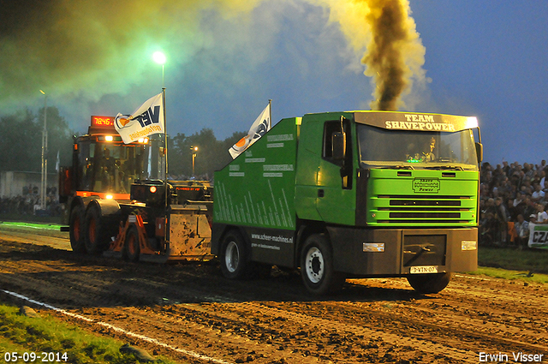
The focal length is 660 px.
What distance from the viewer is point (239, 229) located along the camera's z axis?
13.5 metres

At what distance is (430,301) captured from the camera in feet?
35.5

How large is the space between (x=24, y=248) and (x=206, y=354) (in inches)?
578

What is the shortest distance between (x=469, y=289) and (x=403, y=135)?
3440mm

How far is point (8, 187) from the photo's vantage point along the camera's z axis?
71.0m

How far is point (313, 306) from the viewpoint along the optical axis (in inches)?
399

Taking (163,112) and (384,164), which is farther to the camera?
(163,112)

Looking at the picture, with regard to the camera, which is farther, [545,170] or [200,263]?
[545,170]

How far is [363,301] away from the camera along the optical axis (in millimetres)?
10617

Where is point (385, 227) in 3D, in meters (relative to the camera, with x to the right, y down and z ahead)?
(1.77, 0.72, 10.46)

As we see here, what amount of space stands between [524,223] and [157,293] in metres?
11.6

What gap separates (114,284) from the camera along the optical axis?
12.5 metres

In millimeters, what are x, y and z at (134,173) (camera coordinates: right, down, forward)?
(-4155, -254, 19562)

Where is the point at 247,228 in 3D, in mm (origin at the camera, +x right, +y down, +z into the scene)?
(-521, 922, 13148)

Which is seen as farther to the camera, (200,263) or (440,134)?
(200,263)

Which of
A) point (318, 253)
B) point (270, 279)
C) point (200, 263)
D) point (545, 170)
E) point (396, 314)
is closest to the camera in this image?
point (396, 314)

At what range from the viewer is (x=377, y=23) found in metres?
17.8

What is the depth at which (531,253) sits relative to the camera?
58.3ft

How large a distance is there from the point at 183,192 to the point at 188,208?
1.25 m

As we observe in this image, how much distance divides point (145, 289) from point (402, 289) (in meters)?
4.73

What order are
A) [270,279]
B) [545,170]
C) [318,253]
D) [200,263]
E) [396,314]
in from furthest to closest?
[545,170] → [200,263] → [270,279] → [318,253] → [396,314]

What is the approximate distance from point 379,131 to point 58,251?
12.6 m

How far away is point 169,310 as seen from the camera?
9.77 m
